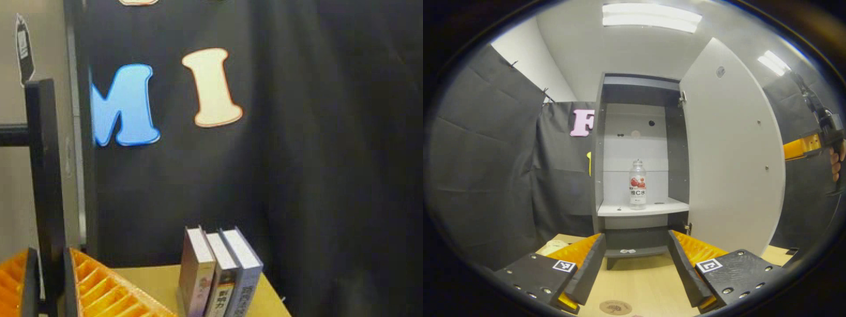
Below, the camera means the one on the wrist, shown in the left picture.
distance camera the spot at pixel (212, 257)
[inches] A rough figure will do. Around 22 inches.
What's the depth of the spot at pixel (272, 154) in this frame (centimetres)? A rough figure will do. Depth: 113 centimetres.
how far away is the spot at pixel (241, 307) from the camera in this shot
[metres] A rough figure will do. 0.56 metres, roughly.
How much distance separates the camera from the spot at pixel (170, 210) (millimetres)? 1092 millimetres or so.
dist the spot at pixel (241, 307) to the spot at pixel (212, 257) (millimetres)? About 125 millimetres.
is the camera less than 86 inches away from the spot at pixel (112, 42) yes
